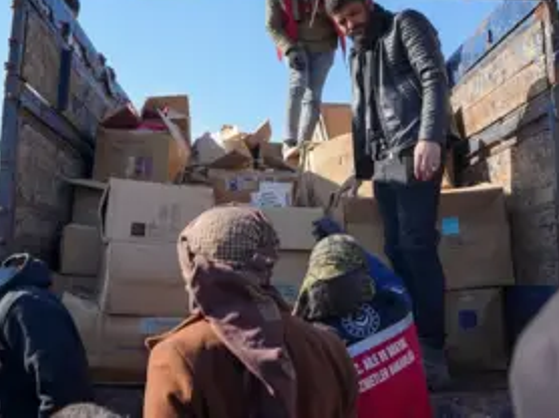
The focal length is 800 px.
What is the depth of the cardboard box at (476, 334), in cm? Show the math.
Opposite edges: (476, 288), (476, 371)
Physical size ≈ 36.3 cm
Size in pixels = 371 - 288 = 83 px
Distance from the camera = focal length · physical size / size in pixels = 800 · 36.3 / 83 = 349.9 cm
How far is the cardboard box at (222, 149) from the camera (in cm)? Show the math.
Opposite edges: (192, 155), (252, 155)
Physical size ≈ 35.4 cm
Size in pixels = 252 - 192 = 60 px
Distance from the camera = focal length · physical size / size in pixels = 800 · 35.4 / 60 = 472.0 cm
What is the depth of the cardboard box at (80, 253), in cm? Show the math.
Opposite edges: (80, 224), (80, 275)
Physical size ≈ 23.9 cm
Size in pixels = 275 - 224 = 51 px
Distance from the camera = focal length · physical size / size in pixels = 800 · 23.9 / 51 = 374.9 cm
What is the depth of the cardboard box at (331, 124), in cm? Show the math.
Opposite edges: (324, 102), (324, 141)
Physical size ≈ 27.2 cm
Size in pixels = 141 - 102 = 39 px
Distance from the camera = focal length · physical size / size in pixels = 800 · 27.2 / 39 = 557.9 cm
